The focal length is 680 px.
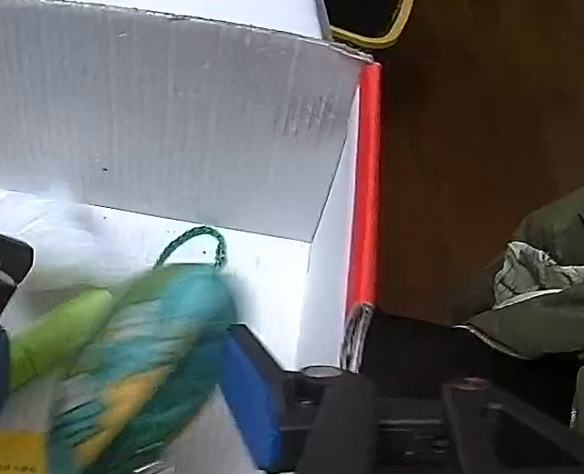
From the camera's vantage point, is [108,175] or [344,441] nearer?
[344,441]

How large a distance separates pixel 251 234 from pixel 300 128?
67 mm

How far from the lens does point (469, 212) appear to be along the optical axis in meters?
1.325

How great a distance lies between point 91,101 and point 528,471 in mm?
214

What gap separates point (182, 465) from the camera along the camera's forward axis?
238mm

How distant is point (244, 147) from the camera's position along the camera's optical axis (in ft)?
0.838

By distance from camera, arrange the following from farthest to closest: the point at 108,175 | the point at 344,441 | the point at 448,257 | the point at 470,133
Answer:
the point at 470,133 → the point at 448,257 → the point at 108,175 → the point at 344,441

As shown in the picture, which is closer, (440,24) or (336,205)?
(336,205)

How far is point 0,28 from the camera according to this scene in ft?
0.713

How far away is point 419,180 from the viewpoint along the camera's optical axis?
1.346 m

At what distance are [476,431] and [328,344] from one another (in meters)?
0.107

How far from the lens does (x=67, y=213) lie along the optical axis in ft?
0.940

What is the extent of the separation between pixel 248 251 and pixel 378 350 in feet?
1.191

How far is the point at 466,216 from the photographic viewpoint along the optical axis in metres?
1.316

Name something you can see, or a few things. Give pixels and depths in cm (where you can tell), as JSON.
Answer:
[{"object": "green tube", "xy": [58, 330], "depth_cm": 23.2}, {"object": "yellow-rimmed bin", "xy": [358, 8], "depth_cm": 124.1}, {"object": "green cord", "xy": [221, 244]}]

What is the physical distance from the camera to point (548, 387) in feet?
1.984

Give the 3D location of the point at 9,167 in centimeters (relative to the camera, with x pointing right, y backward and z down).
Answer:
(-12.1, -27.4, -3.0)

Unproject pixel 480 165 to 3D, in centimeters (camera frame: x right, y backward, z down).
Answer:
(40.4, -140.3, -14.1)
